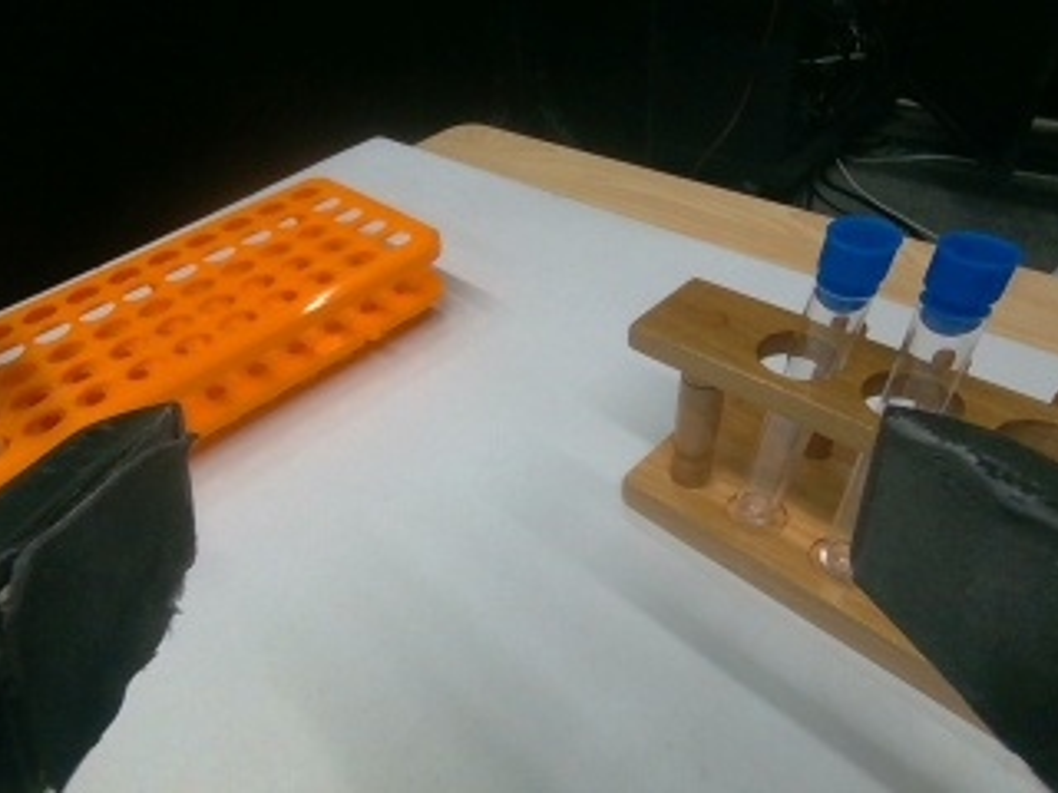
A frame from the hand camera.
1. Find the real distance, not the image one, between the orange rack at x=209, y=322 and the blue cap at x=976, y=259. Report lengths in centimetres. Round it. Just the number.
28
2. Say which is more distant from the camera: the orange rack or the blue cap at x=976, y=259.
orange rack
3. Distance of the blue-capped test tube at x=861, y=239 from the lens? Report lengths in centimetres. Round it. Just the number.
17
